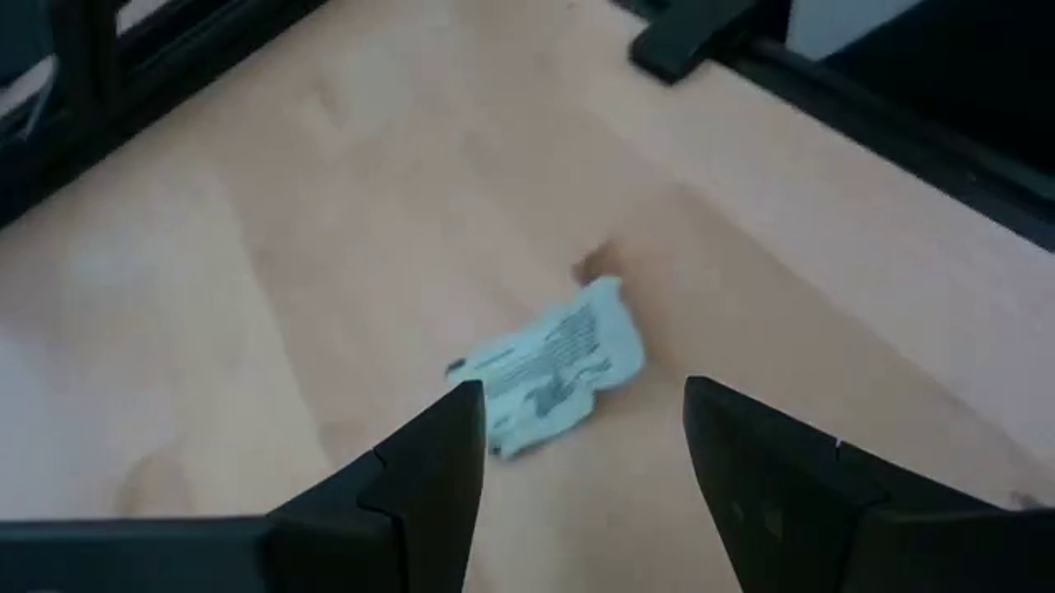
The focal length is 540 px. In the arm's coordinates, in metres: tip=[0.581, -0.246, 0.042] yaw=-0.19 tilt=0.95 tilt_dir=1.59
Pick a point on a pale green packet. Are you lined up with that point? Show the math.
Pale green packet: pixel (572, 354)
Spot straight below the gripper: (606, 438)
Gap right in the picture ~ -0.006 m
Gap up in the picture ~ 0.021 m
Picture right, in the arm's axes = (cos(yaw), sin(yaw)) = (cos(-0.19), sin(-0.19)) = (0.982, -0.189)
Picture up, in the arm's axes = (-sin(yaw), cos(yaw)) = (0.189, 0.982)
Move = gap right * picture right + gap up * picture up = -0.006 * (0.982, -0.189) + 0.021 * (0.189, 0.982) = (-0.002, 0.022) m
Goal = tip + move = (0.581, -0.246) + (-0.002, 0.022) = (0.579, -0.224) m
Length of the move = sqrt((-0.002)**2 + 0.022**2) = 0.022 m
Lined up (within 0.02 m)? 0.022 >= 0.02, so no
